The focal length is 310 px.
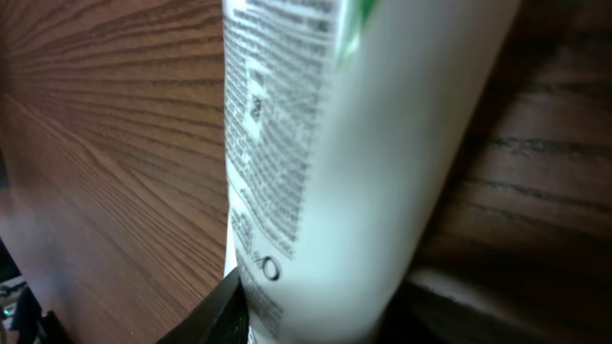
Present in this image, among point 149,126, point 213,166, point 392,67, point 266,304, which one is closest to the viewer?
point 392,67

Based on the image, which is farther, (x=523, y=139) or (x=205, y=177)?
(x=205, y=177)

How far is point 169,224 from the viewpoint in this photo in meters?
0.170

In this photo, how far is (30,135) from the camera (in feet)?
1.063

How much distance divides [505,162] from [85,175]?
0.279 metres

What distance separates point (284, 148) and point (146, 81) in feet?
0.389

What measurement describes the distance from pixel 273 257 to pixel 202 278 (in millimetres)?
106

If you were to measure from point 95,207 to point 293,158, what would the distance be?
9.69 inches

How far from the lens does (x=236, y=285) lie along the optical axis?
7.9cm

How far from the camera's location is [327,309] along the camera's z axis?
0.234ft

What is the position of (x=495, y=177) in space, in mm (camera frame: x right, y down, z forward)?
(42, 1, 68)

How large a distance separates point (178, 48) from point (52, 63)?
0.173 m

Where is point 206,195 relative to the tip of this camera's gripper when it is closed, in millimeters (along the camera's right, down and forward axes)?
(-44, -24, 46)

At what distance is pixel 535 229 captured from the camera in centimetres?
6.6

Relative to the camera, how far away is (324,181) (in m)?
0.063

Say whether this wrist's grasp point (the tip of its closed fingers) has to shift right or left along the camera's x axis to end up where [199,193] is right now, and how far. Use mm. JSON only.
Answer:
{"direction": "left", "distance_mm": 48}

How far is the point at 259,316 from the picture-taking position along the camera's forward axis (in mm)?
80

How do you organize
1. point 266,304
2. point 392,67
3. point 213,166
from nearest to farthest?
point 392,67 → point 266,304 → point 213,166

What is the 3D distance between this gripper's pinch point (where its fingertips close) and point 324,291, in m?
0.026

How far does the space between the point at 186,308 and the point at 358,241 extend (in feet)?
0.507

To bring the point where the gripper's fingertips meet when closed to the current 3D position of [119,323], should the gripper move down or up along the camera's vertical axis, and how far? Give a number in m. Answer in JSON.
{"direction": "down", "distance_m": 0.104}

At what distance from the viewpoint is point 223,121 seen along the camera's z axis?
12.2cm

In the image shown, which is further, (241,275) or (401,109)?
(241,275)

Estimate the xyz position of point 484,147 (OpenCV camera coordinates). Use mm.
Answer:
(40, -5, 68)

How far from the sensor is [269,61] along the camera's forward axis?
0.214 ft

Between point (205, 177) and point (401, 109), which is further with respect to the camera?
point (205, 177)

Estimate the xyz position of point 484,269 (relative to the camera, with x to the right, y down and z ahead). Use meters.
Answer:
(0.044, 0.024, 0.074)
